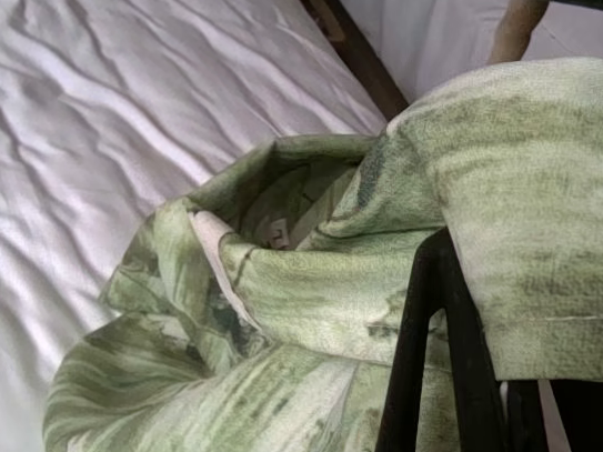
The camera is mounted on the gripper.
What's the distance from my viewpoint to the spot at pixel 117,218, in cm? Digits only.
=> 58.9
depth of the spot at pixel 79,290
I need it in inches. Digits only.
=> 21.0
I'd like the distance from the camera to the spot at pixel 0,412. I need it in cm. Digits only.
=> 45.1
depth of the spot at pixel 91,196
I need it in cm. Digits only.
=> 59.4
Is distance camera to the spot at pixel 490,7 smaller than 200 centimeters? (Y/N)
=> Y
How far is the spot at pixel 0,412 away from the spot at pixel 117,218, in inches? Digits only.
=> 7.3
